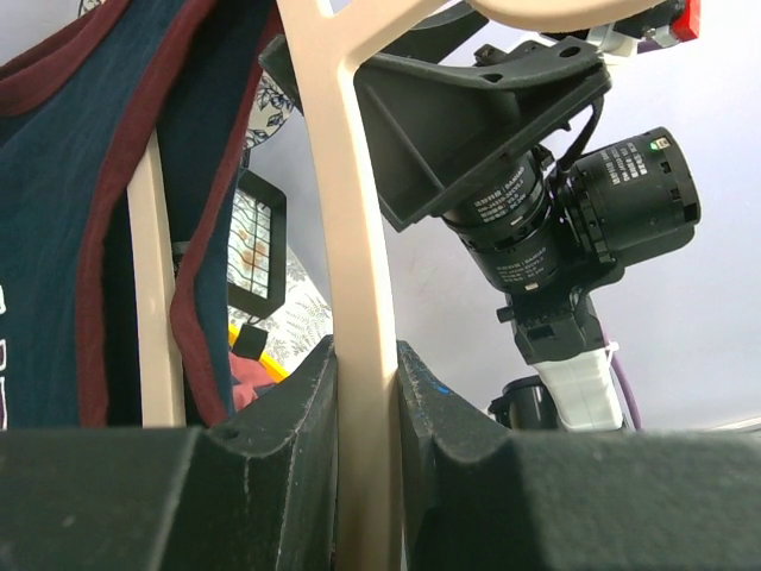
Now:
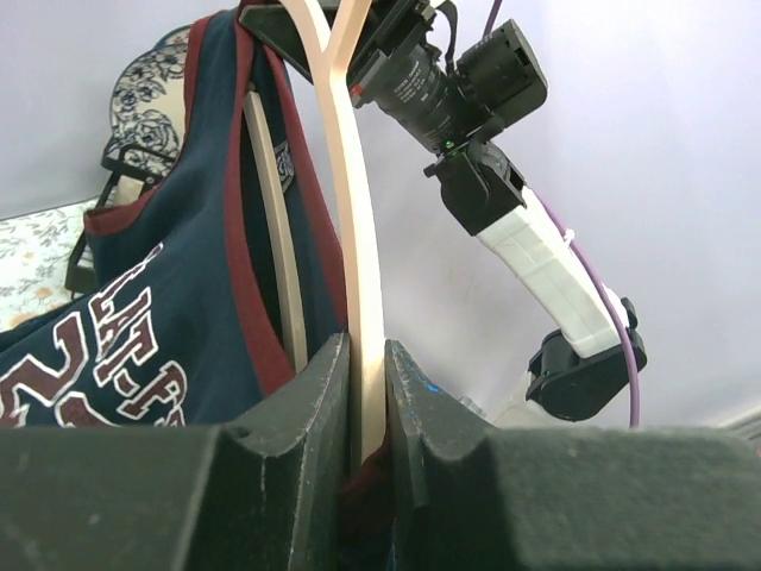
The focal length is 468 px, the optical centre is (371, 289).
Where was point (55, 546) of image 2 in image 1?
on the gripper
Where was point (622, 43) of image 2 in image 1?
[643, 79]
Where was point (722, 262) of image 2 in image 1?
[670, 310]
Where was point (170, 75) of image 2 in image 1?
out of view
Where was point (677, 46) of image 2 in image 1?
[692, 98]
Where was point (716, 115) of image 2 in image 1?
[707, 175]
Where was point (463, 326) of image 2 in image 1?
[413, 315]
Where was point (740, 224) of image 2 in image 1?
[696, 280]
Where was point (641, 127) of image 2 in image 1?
hidden
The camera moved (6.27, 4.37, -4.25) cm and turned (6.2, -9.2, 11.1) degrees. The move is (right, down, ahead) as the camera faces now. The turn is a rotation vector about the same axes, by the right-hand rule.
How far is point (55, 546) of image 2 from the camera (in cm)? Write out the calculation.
In image 1: it moves with the camera, so can't triangulate
Depth by eye ≈ 2.9 cm
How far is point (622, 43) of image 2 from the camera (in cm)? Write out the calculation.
In image 1: (643, 79)
Lens distortion: small
Corrected for the turn = (643, 79) rotated by (-6.2, 9.2, -11.1) degrees = (691, 61)
Disparity in x = 691 − 622 = 69 px
Pixels from centre = 691 − 371 = 320 px
Depth = (focal length × move right − pixels from centre × move ahead) / disparity = (468 × 6.27 − 320 × (-4.25)) / 69 = (2934.36 − (-1360)) / 69 = 4294.36 / 69 = 62.2 cm
